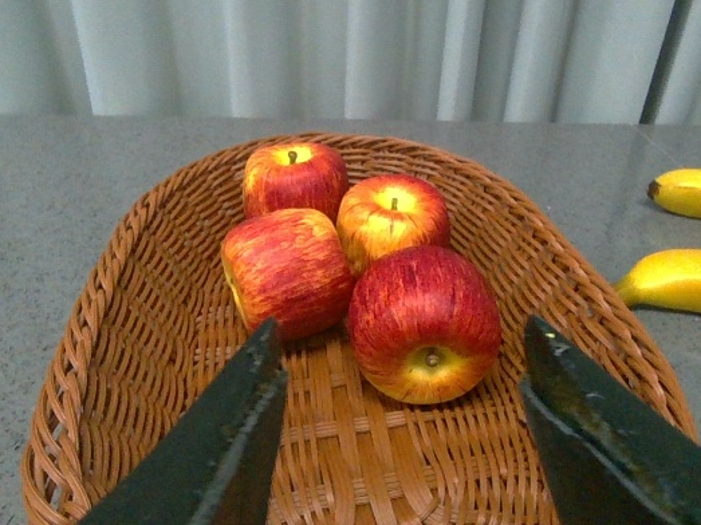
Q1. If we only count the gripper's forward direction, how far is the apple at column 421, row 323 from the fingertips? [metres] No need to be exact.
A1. about 0.09 metres

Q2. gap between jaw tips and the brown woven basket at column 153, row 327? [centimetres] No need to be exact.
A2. about 20 centimetres

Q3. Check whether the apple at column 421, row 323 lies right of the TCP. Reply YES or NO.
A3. YES

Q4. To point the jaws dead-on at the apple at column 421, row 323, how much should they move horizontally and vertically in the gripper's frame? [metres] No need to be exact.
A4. right: 0.02 metres, down: 0.08 metres

